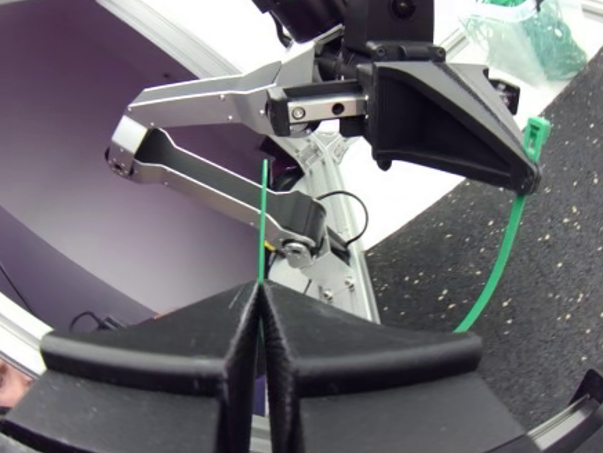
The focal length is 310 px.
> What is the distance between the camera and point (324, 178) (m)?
0.687 m
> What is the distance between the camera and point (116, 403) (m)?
0.034 m
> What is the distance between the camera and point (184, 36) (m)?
0.557 m
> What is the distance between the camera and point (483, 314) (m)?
0.301 m
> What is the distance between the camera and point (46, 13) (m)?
1.319 m
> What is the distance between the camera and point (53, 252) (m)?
0.984 m
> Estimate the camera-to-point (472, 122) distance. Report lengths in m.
0.103 m
